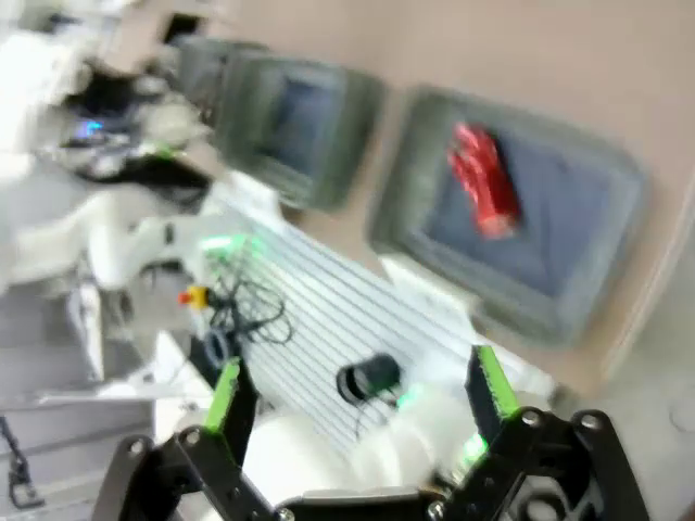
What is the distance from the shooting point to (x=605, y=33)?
34.1 centimetres

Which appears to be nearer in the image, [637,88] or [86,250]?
[637,88]

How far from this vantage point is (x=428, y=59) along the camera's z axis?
1.671 ft

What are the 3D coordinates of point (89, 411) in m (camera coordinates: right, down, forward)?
(-2.184, 1.215, 2.698)

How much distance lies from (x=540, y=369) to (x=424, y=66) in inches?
17.37

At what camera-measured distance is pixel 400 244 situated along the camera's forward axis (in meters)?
0.537

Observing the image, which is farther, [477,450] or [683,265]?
[683,265]

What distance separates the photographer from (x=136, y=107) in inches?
15.89

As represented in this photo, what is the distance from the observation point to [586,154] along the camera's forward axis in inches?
14.39

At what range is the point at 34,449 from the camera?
7.232ft

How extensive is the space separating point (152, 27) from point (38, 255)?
1.604 m

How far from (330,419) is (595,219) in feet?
2.378

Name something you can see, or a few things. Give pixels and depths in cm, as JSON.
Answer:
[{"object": "red can", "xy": [485, 179], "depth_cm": 42.3}, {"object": "basket", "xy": [396, 195], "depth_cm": 50.9}]

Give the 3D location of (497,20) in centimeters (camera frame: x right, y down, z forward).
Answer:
(20.0, -33.2, 43.2)

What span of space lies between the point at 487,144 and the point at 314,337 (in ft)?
2.006

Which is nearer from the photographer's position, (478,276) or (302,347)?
(478,276)

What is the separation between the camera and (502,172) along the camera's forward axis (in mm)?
435

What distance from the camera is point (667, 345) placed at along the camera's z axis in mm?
973
